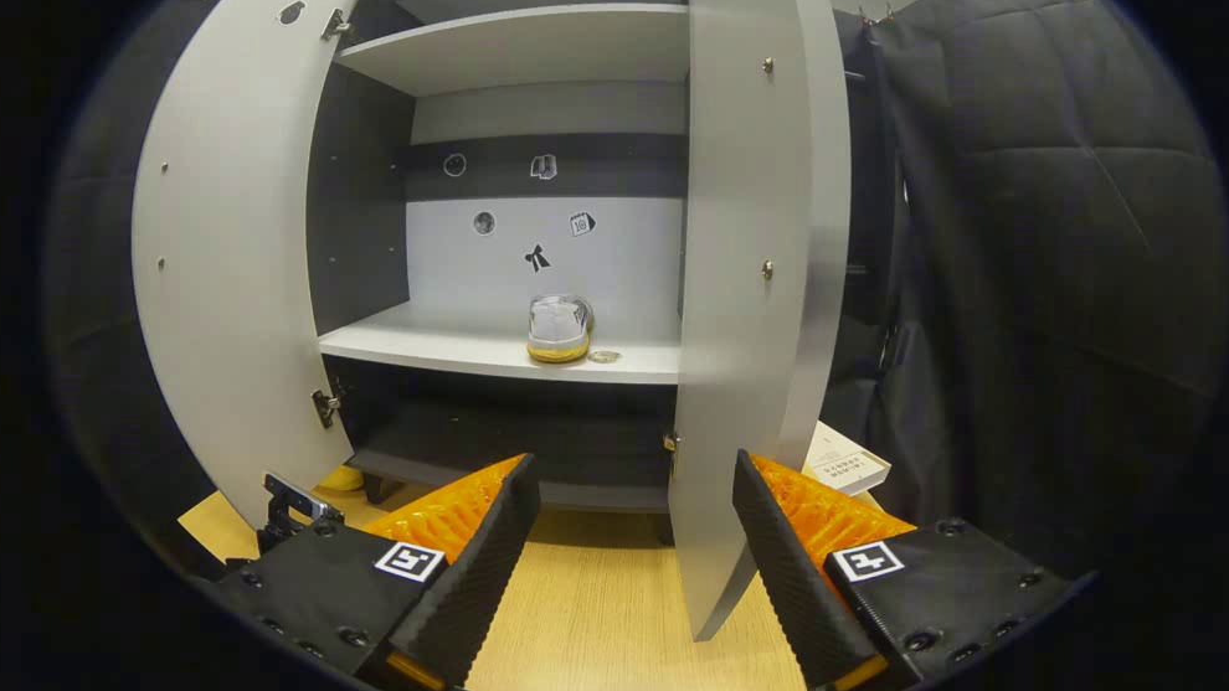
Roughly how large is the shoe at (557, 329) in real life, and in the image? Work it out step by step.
Real span ≈ 6.6 cm
Opposite edges: (529, 329), (590, 329)
Span in pixels = 590 - 529 = 61 px
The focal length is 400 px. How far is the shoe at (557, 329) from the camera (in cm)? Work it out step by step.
Distance from the camera = focal length * real span / span in pixels = 400 * 6.6 / 61 = 43.3 cm
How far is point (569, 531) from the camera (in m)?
0.469
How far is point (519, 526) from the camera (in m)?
0.109
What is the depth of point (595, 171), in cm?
61.8
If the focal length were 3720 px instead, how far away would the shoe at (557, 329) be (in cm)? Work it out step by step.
Distance from the camera = focal length * real span / span in pixels = 3720 * 6.6 / 61 = 402.5 cm
